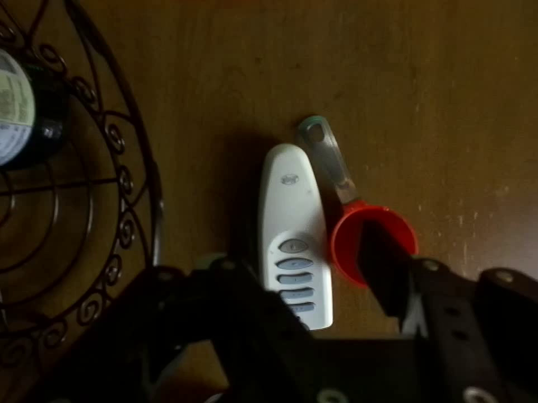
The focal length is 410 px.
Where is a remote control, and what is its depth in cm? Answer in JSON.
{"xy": [292, 223], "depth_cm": 28.1}
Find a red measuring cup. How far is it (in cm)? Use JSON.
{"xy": [314, 135], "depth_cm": 28.8}
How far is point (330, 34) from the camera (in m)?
0.278
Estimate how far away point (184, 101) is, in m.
0.288
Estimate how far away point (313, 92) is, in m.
0.285
